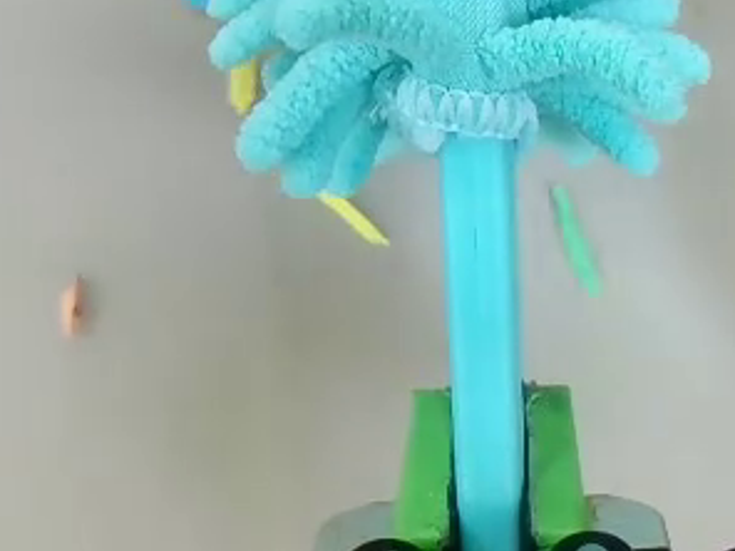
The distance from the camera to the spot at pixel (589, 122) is 4.8 inches.
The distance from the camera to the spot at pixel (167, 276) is 10.0 inches.
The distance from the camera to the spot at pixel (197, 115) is 9.8 inches.
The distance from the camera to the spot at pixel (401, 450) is 10.3 inches.
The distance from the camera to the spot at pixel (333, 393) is 10.2 inches.
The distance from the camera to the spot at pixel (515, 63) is 4.2 inches.
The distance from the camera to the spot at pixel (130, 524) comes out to 10.4 inches.
